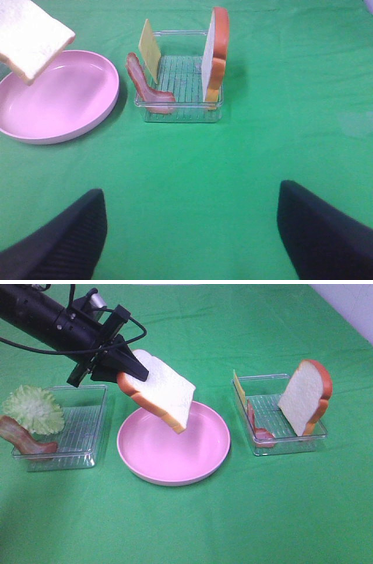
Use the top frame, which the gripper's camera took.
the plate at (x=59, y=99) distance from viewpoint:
49.8 cm
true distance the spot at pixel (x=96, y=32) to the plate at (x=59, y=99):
21.4 cm
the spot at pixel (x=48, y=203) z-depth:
38.5 cm
